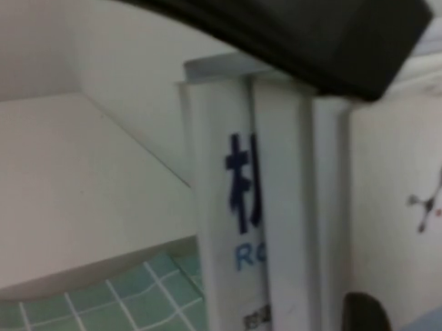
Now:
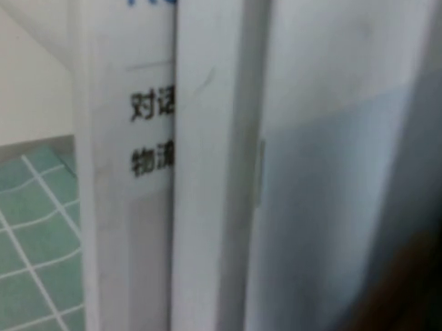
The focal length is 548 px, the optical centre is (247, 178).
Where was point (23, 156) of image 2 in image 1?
[145, 263]
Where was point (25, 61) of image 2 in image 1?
[141, 171]
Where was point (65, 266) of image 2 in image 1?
out of view
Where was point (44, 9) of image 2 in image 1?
[153, 124]
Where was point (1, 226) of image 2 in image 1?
[132, 329]
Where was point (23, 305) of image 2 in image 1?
out of view
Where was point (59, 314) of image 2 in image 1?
out of view
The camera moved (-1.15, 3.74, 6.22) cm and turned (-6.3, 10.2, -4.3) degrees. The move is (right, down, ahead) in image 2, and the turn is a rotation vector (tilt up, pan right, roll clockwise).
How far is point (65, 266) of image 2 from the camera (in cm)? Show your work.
Match in image 1: out of view, so can't triangulate
Estimated depth ~ 44.5 cm
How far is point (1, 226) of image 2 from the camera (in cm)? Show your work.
Match in image 1: (132, 329)
Lens distortion: small
Corrected for the turn = (132, 329) rotated by (6.3, -10.2, 4.3) degrees = (20, 259)
Shift in y = 259 - 226 = 33 px
Pixels from centre = 259 - 178 = 81 px
Depth = (focal length * move down - pixels from centre * move ahead) / shift = (548 * 3.74 - 81 * 6.22) / 33 = (2049.52 - 503.82) / 33 = 1545.7 / 33 = 46.8 cm
